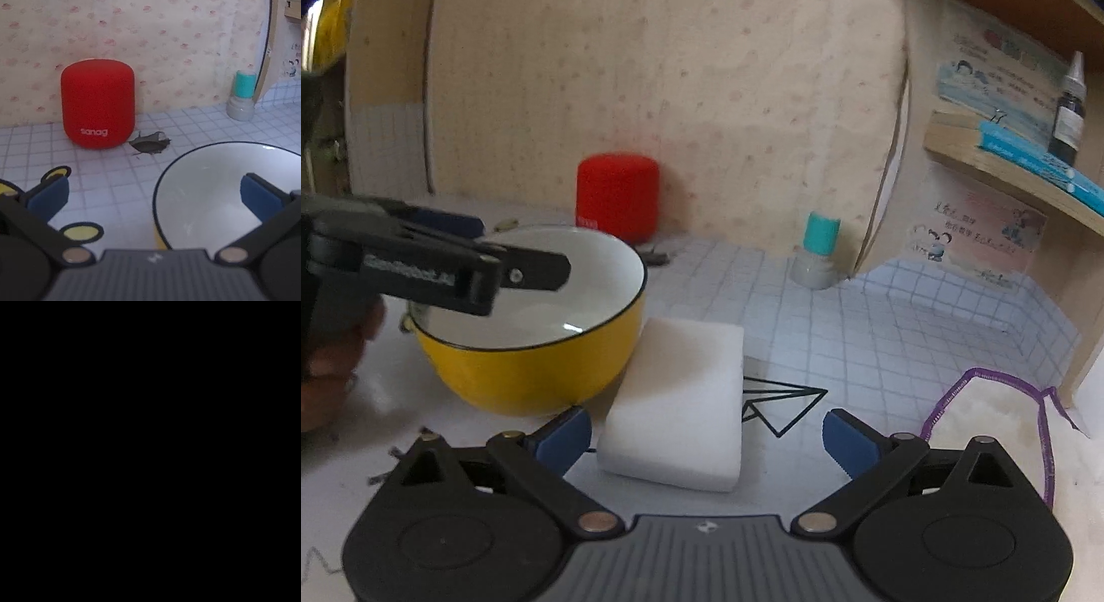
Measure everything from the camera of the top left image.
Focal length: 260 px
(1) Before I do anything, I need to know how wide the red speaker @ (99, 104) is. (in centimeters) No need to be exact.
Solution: 8 cm
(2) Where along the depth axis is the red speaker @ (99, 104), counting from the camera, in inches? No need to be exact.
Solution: 10 in
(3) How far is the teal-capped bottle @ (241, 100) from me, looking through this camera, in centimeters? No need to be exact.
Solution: 34 cm
